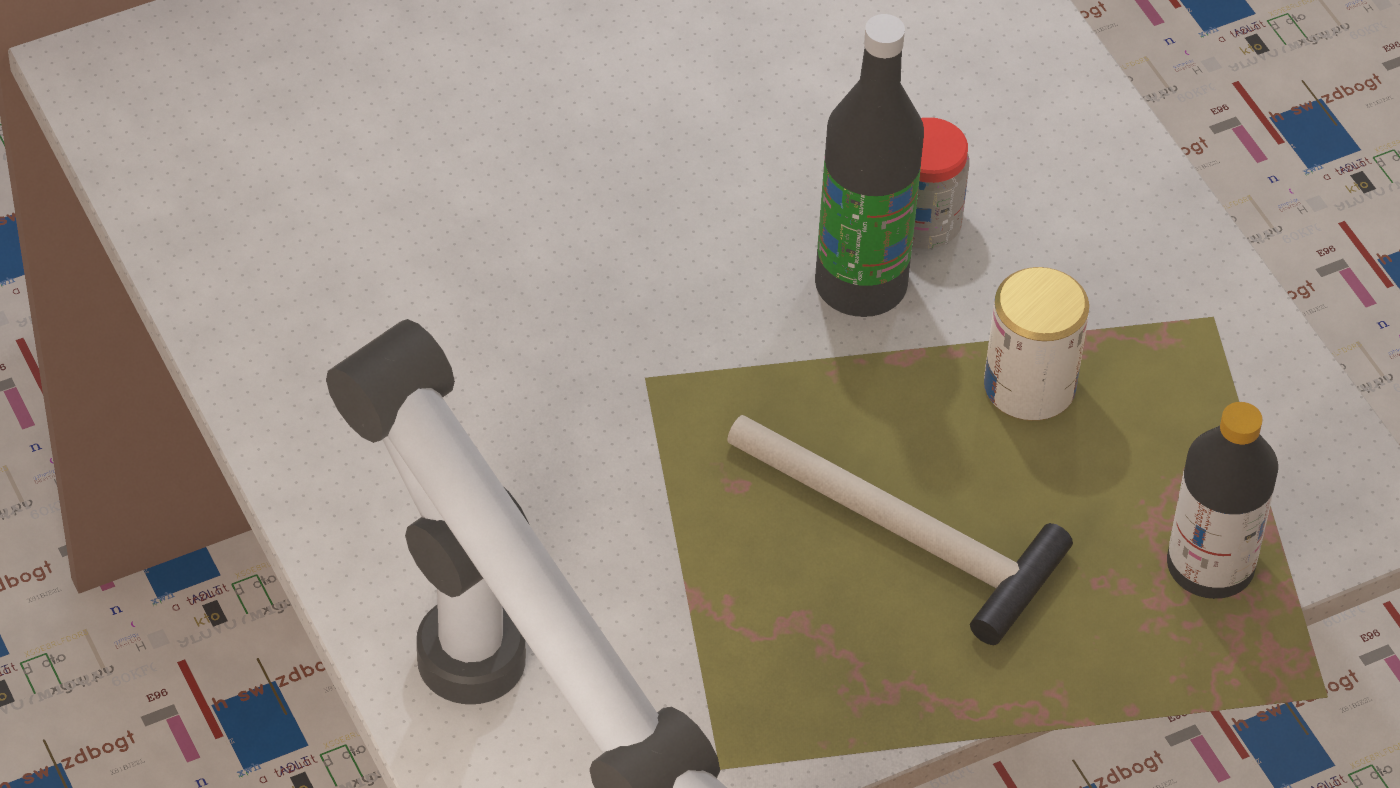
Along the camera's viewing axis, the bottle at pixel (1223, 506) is 3.13 m out.
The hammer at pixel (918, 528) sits 3.23 m from the camera.
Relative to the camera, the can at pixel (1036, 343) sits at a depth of 3.24 m.
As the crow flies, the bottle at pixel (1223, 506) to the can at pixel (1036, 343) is 0.21 m.
